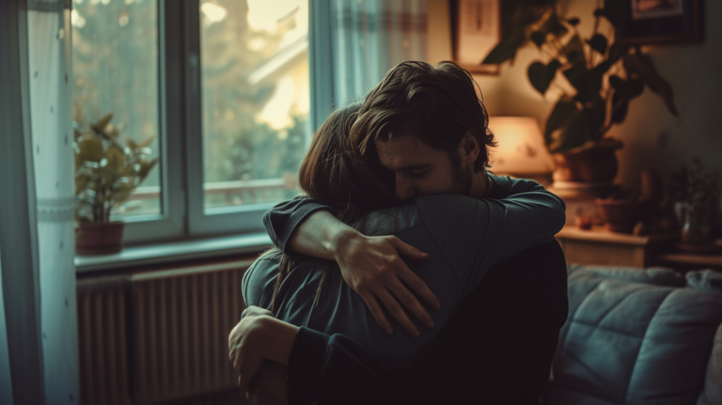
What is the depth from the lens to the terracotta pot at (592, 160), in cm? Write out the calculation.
Edges: (553, 161), (617, 159)
Physical size across the line of sight ≈ 32.0 cm
Size in the image = √((617 - 553)² + (161 - 159)²) = 64 px
Focal length ≈ 530 px
Depth = focal length · physical size / size in the image = 530 · 32.0 / 64 = 265.0 cm
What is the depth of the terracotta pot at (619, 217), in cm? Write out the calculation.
Edges: (595, 203), (650, 208)
Physical size across the line of sight ≈ 25.6 cm
Size in the image = √((650 - 595)² + (208 - 203)²) = 55 px
Depth = focal length · physical size / size in the image = 530 · 25.6 / 55 = 246.7 cm
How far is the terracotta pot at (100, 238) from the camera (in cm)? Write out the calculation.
Edges: (75, 240), (122, 236)
Physical size across the line of sight ≈ 19.1 cm
Size in the image = √((122 - 75)² + (240 - 236)²) = 47 px
Depth = focal length · physical size / size in the image = 530 · 19.1 / 47 = 215.4 cm
